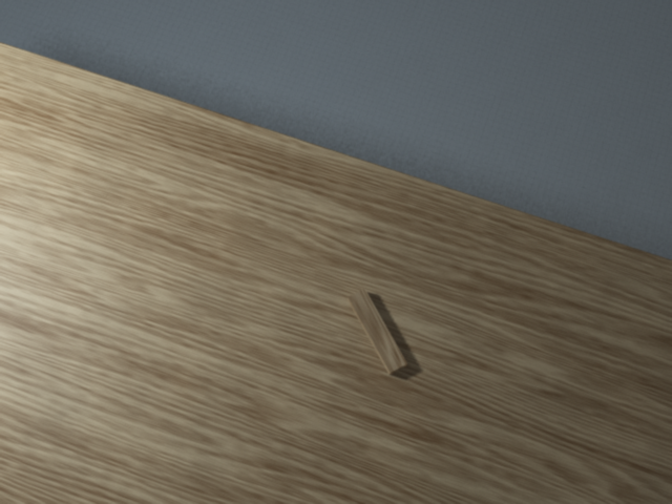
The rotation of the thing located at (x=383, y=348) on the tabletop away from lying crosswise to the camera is 62°.
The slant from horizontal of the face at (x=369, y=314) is 0°.
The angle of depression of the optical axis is 70°.
